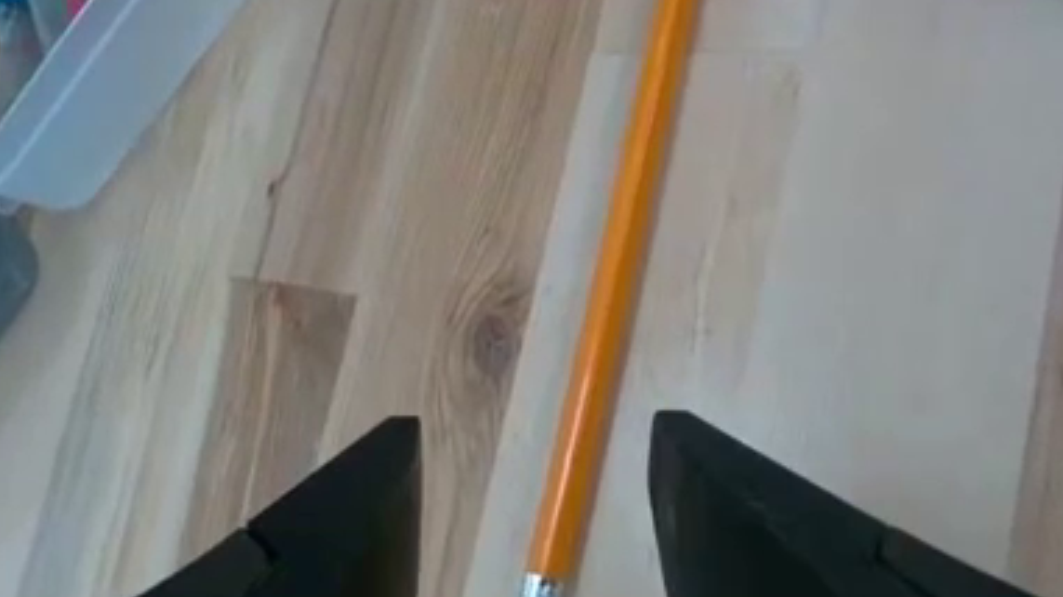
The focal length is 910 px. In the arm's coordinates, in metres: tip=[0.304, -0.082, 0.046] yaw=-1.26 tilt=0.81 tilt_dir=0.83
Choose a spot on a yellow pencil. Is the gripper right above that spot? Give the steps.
Yellow pencil: at (573, 475)
Where the gripper would land: (672, 507)
Error right in the image ≈ -0.017 m
Error up in the image ≈ 0.006 m
Image right, in the arm's axes = (cos(yaw), sin(yaw)) = (cos(-1.26), sin(-1.26)) = (0.306, -0.952)
Image up, in the arm's axes = (-sin(yaw), cos(yaw)) = (0.952, 0.306)
Move = error right × image right + error up × image up = -0.017 × (0.306, -0.952) + 0.006 × (0.952, 0.306) = (0.001, 0.018) m
New position = tip + move = (0.304, -0.082) + (0.001, 0.018) = (0.305, -0.064) m
Distance to move = √(0.001² + 0.018²) = 0.018 m
Lined up (within 0.02 m)? 0.018 < 0.02, so yes
